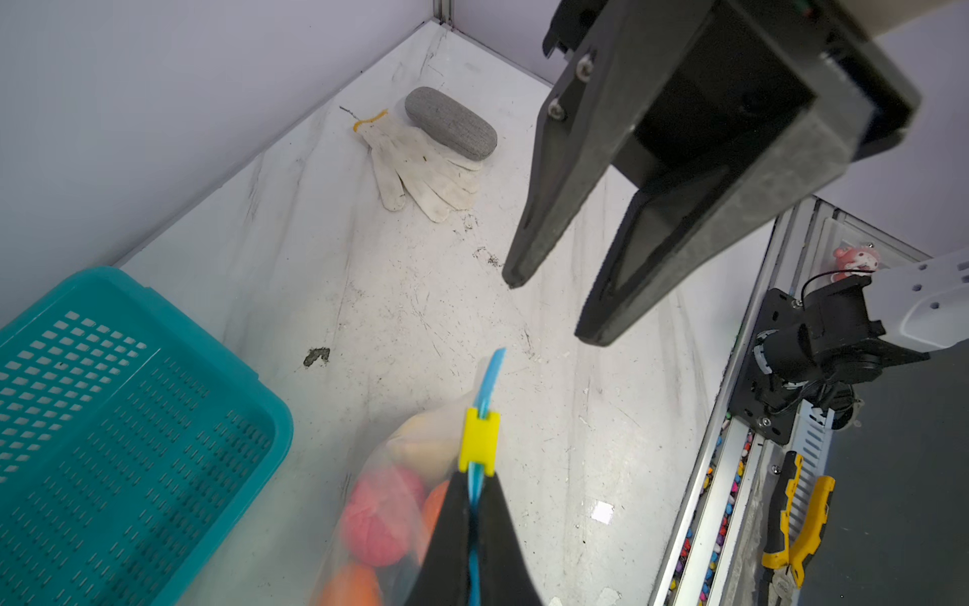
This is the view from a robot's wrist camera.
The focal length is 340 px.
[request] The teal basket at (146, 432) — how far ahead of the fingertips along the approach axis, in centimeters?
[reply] 20.6
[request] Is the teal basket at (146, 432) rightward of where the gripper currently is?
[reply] No
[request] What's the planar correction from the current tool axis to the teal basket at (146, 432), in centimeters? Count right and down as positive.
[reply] -34.6, 19.3
